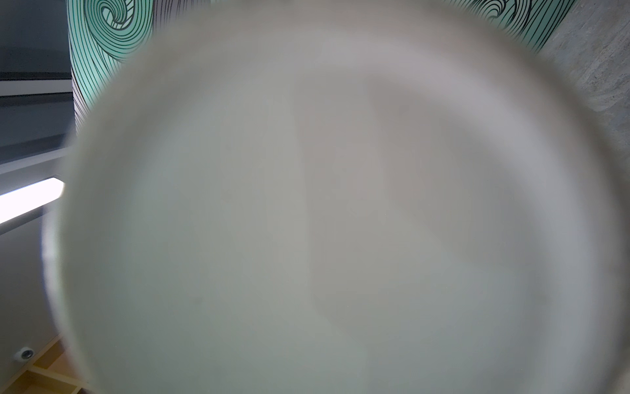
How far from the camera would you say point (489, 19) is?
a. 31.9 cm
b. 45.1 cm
b.
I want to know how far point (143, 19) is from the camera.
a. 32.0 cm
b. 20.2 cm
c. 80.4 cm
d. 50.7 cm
d.
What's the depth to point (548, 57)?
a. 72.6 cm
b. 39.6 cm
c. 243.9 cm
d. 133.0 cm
b.
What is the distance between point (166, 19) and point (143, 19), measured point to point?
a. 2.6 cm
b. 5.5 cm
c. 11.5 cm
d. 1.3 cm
b.
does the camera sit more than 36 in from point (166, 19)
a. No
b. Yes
a.
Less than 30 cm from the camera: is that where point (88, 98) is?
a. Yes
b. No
b.
